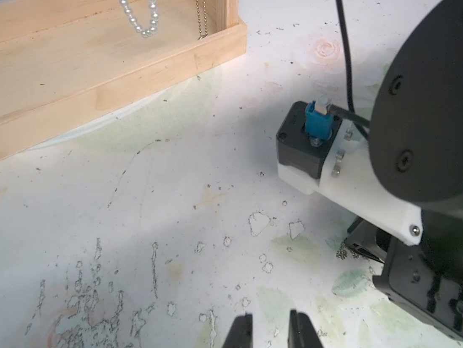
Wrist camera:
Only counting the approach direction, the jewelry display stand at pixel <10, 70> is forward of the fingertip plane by 239 millimetres.
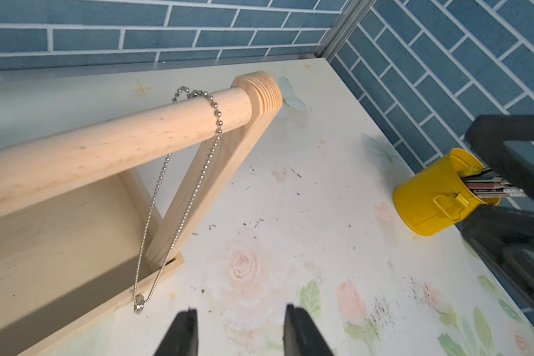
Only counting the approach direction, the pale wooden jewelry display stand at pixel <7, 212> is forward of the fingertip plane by 10 millimetres.
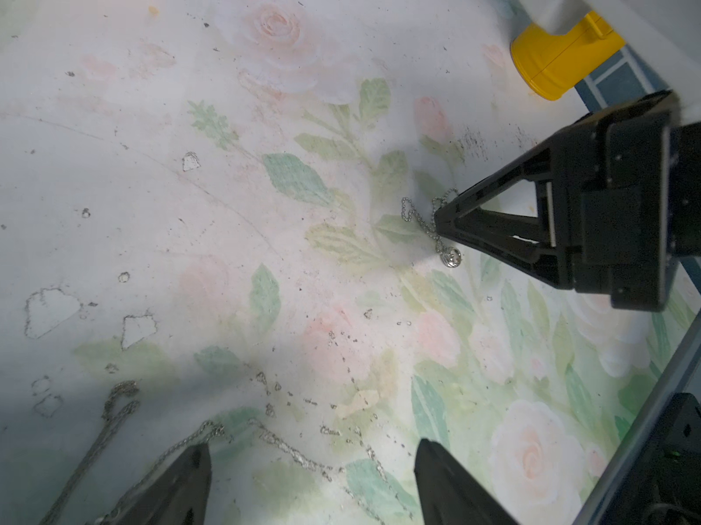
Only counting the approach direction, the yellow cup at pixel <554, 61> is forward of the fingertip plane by 331 millimetres.
